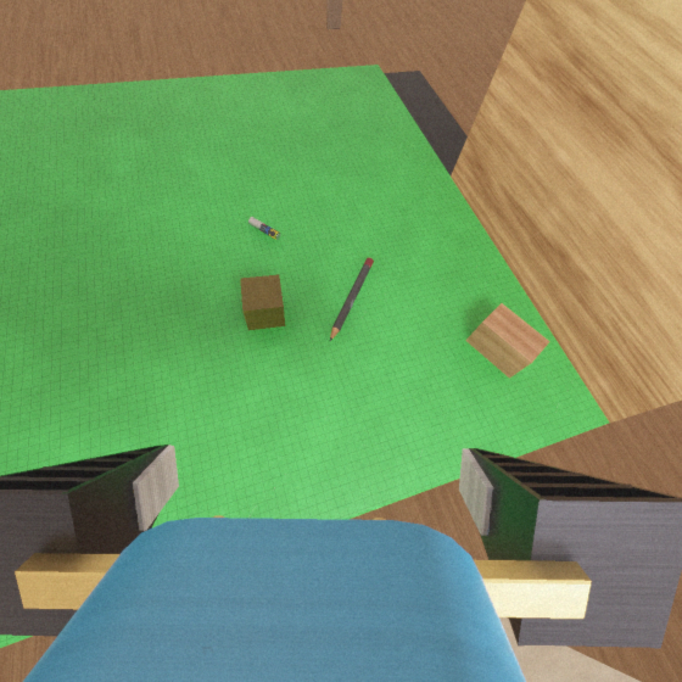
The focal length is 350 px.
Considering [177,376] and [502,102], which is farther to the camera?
[502,102]

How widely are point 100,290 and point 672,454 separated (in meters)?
1.911

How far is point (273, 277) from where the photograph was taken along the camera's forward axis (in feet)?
1.234

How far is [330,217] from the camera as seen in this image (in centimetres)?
47.9

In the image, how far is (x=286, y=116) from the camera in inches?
22.44

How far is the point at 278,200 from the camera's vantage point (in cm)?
48.4

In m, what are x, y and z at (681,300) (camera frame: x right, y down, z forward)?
(0.520, -0.062, 0.540)

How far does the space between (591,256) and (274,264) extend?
59.7 centimetres

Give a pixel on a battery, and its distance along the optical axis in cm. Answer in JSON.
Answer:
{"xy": [264, 228], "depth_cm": 44.6}

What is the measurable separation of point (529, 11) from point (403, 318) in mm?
698

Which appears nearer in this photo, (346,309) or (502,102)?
(346,309)

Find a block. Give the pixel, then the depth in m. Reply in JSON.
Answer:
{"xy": [507, 341], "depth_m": 0.364}

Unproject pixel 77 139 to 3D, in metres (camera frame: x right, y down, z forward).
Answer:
(-0.373, -0.285, 0.500)

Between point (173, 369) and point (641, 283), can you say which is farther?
point (641, 283)

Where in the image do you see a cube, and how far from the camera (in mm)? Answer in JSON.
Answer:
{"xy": [262, 302], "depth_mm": 360}

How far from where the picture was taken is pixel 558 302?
0.755 metres

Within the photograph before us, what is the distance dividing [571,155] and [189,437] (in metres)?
0.780

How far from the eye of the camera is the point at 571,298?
2.369 feet

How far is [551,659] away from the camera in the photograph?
0.545 meters

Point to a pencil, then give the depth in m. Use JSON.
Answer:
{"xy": [351, 297], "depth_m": 0.411}

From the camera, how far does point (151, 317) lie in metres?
0.386
